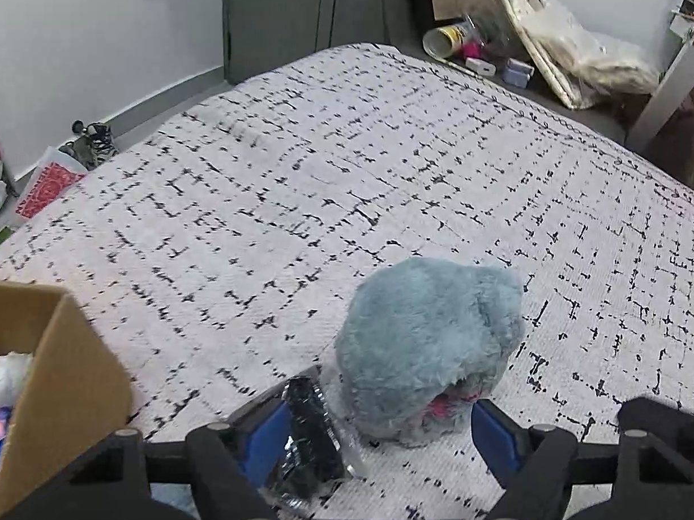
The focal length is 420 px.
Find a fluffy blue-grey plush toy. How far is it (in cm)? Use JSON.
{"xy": [425, 349], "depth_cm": 17.5}
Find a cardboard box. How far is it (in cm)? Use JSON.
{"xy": [47, 371], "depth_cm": 12.8}
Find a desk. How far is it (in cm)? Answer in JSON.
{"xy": [672, 98], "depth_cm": 47.1}
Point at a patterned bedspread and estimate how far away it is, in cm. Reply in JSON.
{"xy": [330, 184], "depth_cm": 33.7}
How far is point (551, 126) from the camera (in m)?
0.470
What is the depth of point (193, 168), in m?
0.338
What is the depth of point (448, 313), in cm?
18.0
